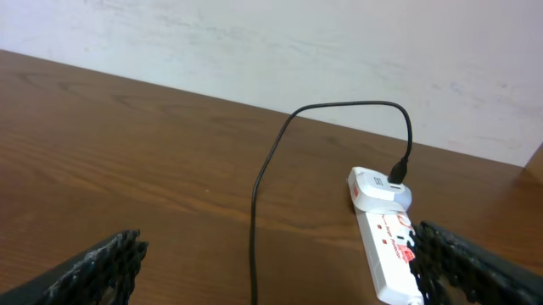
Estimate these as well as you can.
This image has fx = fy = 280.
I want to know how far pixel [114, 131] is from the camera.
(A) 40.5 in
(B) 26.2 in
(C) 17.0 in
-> C
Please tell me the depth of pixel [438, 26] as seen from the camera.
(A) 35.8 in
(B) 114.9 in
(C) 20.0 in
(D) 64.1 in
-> C
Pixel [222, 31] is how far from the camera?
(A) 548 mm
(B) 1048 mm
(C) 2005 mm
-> A
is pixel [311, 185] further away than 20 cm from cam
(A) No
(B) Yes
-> B
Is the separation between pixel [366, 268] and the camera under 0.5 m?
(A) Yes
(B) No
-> A
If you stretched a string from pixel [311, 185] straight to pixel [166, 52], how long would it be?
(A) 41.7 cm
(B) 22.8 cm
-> A
